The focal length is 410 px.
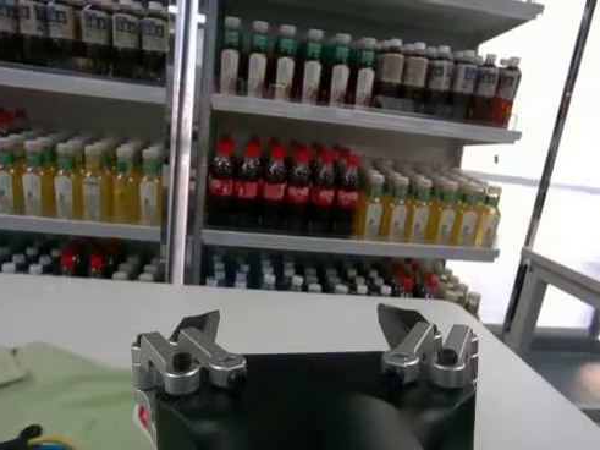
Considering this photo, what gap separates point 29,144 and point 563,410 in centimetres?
120.0

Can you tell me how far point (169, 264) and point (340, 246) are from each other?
46.4cm

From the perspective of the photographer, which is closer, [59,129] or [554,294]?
[59,129]

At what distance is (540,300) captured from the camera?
1064 mm

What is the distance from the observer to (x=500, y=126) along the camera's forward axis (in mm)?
1205

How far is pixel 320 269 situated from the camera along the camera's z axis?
53.31 inches

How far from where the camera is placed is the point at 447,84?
1152mm

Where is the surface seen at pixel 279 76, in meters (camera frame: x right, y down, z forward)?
(-0.056, -0.395, 1.082)

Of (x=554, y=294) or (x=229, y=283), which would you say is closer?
(x=229, y=283)

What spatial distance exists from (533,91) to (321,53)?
1.05m

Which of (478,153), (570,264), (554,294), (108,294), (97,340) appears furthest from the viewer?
(554,294)

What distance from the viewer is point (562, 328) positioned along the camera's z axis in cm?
216.9

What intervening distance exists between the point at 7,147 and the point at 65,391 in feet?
3.10

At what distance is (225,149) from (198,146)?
0.319 feet

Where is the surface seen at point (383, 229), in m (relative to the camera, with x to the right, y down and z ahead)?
(0.241, 0.013, 1.189)

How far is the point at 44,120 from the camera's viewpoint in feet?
4.21

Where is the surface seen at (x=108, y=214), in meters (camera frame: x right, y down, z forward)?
(-0.519, -0.028, 1.082)

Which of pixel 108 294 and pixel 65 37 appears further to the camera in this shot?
pixel 65 37

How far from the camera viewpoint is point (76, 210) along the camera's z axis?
105.9cm

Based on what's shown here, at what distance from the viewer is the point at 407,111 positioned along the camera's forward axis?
3.821 ft

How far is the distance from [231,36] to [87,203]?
22.74 inches

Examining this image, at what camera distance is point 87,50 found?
1009mm

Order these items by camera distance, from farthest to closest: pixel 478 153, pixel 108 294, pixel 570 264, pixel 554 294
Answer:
pixel 554 294 → pixel 478 153 → pixel 570 264 → pixel 108 294
